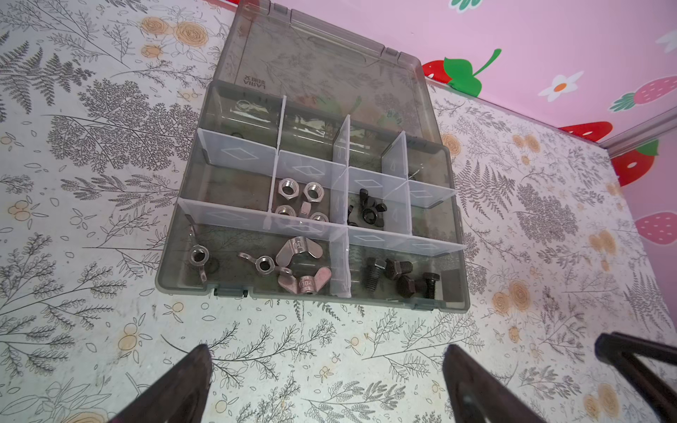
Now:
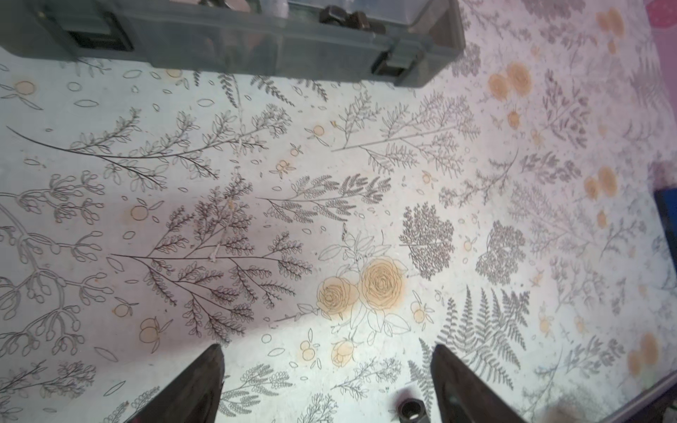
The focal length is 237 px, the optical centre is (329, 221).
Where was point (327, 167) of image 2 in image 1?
[357, 374]
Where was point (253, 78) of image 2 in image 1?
[315, 299]
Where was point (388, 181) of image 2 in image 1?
[403, 389]
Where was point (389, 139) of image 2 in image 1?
[407, 350]
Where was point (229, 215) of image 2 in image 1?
[280, 413]
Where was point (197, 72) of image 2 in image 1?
[280, 294]
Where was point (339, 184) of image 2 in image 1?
[363, 389]
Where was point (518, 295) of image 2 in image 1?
out of view
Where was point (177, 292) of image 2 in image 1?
out of view
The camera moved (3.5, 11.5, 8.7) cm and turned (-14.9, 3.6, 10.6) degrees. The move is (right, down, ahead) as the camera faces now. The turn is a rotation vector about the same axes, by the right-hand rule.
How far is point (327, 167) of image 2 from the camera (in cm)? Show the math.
Same point in image 1: (357, 374)
Lens distortion: small, but non-square pixels can throw off triangulation
Depth ≈ 19.1 cm
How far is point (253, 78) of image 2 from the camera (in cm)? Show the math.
Same point in image 1: (315, 299)
Lens distortion: small, but non-square pixels can throw off triangulation
Depth ≈ 18.0 cm
